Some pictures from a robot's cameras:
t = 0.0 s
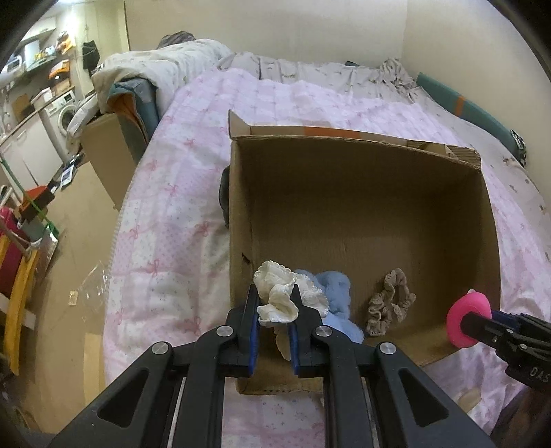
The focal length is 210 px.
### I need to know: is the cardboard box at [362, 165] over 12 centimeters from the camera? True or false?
True

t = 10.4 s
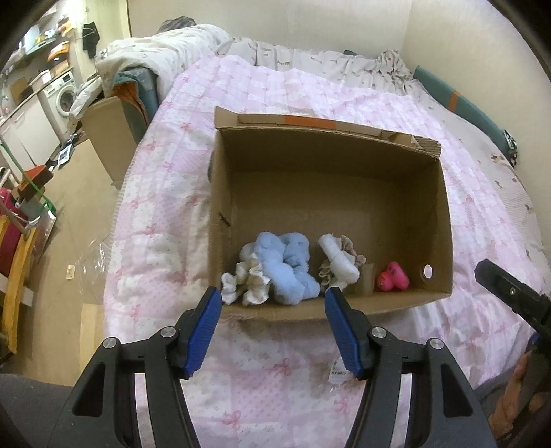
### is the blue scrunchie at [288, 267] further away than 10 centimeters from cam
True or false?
True

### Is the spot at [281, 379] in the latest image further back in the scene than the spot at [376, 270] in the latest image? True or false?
False

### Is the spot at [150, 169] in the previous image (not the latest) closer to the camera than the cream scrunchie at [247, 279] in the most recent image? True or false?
False

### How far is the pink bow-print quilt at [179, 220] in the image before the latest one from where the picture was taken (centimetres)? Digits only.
27.0

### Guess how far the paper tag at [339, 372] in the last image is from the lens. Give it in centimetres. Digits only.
19.9

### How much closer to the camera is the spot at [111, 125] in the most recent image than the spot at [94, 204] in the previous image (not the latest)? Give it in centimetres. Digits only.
47.9

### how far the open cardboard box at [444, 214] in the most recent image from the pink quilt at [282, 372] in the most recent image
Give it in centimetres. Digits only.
27.3

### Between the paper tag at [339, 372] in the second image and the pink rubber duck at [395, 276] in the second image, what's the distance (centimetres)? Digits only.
14.3

